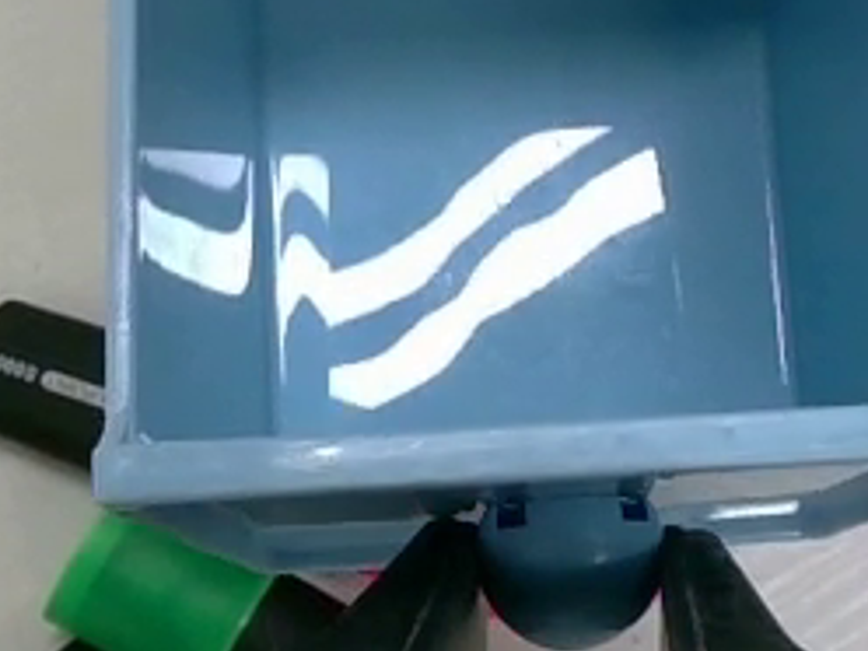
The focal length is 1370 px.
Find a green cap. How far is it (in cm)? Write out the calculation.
Location: (145, 596)
Endpoints: (76, 561), (235, 641)
Span in the image = √((235 − 76)² + (641 − 561)²) = 178 px
Physical span ≈ 3.1 cm
Distance = focal length × physical span / span in the image = 1370 × 3.1 / 178 = 23.9 cm
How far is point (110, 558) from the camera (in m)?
0.236
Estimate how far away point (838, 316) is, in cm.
15.5
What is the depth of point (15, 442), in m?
0.251
